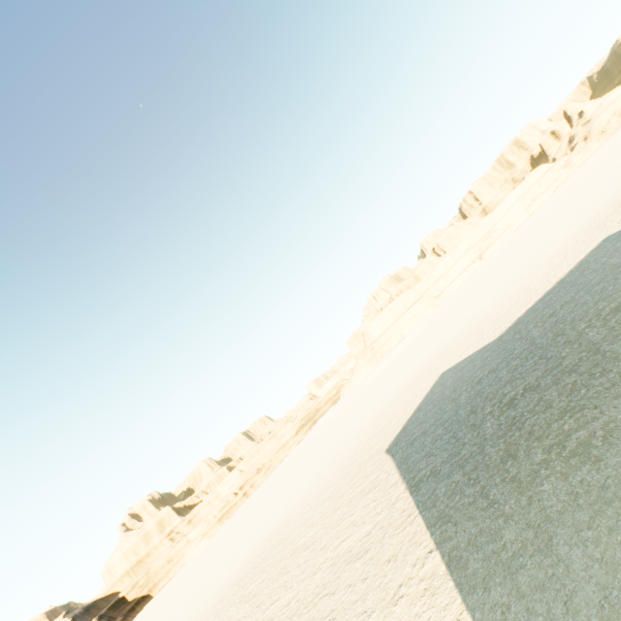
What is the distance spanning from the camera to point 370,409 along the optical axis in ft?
102

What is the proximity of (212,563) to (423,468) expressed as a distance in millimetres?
34821

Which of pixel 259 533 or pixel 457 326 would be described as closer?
pixel 259 533

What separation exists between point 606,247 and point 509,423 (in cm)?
1054

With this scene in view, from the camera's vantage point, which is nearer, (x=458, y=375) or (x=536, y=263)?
(x=458, y=375)

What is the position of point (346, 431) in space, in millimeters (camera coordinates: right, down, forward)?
(3787, 12572, 32312)

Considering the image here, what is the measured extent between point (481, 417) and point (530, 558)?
18.1 feet

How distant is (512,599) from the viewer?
439 cm

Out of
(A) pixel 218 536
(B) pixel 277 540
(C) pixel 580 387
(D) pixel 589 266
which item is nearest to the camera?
(C) pixel 580 387

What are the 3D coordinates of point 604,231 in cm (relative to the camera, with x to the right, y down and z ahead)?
(1470, -396, 1555)

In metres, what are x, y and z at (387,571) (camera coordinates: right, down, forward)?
(1.81, 6.10, 7.27)

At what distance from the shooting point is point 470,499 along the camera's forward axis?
6.96m

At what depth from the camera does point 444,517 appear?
7.16m

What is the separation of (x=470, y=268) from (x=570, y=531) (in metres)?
85.1

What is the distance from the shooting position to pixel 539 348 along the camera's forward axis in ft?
34.4

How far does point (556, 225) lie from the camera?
1198 inches

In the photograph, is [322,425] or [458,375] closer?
[458,375]

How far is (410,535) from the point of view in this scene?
7691 millimetres

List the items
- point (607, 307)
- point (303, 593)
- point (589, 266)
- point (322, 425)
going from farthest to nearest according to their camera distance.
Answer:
1. point (322, 425)
2. point (589, 266)
3. point (303, 593)
4. point (607, 307)

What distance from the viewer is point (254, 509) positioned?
43.3 m

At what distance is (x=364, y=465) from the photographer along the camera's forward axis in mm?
16312

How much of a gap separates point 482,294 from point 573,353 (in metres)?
27.4

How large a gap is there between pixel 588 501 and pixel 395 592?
425cm
